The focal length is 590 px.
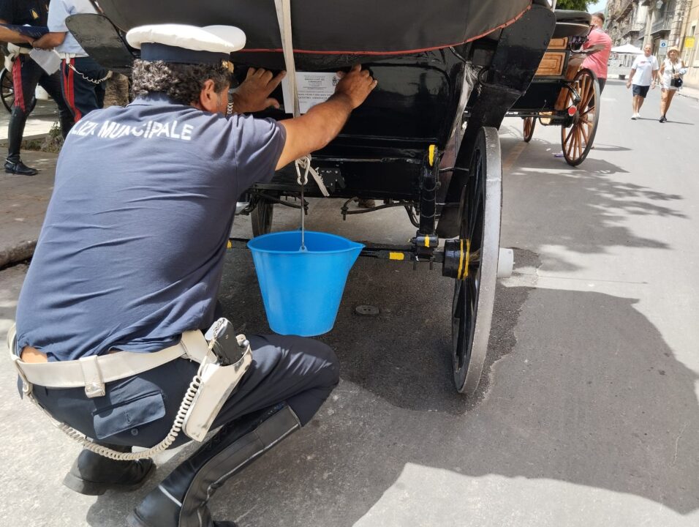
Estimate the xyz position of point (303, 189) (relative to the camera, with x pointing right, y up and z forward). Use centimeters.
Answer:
(-23, 37, 296)

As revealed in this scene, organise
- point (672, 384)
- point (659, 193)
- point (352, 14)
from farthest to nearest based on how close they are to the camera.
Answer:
1. point (659, 193)
2. point (672, 384)
3. point (352, 14)

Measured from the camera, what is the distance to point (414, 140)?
297cm

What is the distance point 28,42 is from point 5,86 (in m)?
3.08

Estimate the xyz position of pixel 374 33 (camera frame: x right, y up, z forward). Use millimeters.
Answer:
(89, 815, 2078)

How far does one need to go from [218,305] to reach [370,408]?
83 cm

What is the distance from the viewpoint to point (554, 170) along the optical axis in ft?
25.9

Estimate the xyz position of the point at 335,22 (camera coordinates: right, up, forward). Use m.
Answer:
(-0.05, 0.83, 2.02)

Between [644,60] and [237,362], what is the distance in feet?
49.3

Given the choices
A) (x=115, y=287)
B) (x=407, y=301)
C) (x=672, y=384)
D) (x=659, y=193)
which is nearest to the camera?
(x=115, y=287)

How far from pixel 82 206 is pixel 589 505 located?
78.8 inches

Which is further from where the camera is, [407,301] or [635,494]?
[407,301]

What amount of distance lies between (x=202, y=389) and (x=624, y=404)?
2030 mm

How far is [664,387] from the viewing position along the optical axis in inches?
114

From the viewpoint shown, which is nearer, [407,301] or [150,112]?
[150,112]

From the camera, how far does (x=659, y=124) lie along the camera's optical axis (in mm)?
13289

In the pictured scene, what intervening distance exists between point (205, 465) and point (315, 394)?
1.42ft

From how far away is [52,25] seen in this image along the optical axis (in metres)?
4.94

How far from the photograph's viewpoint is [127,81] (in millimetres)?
5145

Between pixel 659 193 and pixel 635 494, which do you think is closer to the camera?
pixel 635 494

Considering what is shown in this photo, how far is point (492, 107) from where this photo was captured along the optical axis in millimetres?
2682

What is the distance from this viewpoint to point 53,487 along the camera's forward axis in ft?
7.05

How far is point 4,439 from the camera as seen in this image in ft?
7.86
